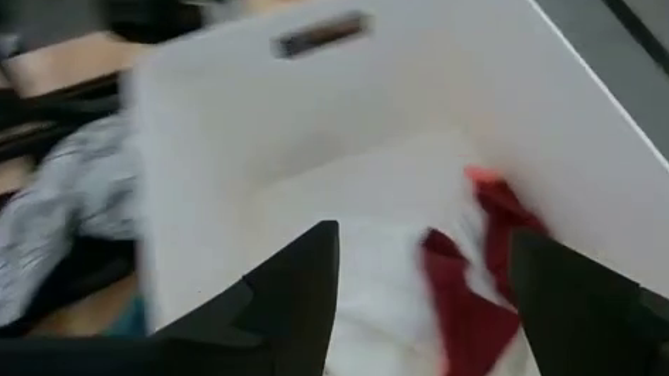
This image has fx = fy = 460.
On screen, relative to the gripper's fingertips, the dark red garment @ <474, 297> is lower.
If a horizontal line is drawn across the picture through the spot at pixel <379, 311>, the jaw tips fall above it.
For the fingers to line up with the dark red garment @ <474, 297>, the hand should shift 6.2 cm to the right.
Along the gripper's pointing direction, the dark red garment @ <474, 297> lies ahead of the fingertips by 21.2 cm.
